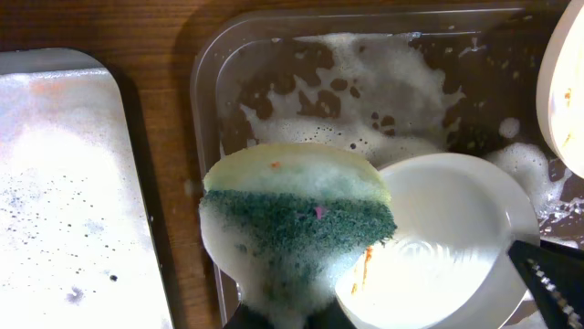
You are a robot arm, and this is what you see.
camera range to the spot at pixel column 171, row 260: 225 mm
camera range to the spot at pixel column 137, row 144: 200 mm
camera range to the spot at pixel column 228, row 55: 192 mm
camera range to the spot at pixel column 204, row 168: 206 mm
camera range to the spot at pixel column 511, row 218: 232 mm
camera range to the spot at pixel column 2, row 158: 192 mm
